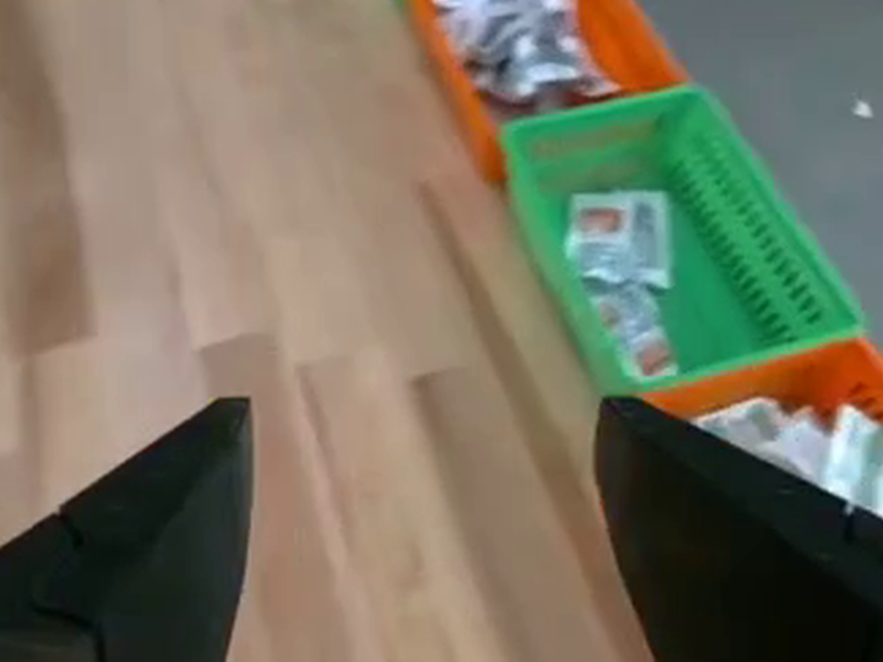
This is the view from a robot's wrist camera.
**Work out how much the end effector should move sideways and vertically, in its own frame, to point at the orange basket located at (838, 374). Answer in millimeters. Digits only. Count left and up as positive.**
(-197, -117)

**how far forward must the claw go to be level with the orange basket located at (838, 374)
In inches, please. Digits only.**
9.6

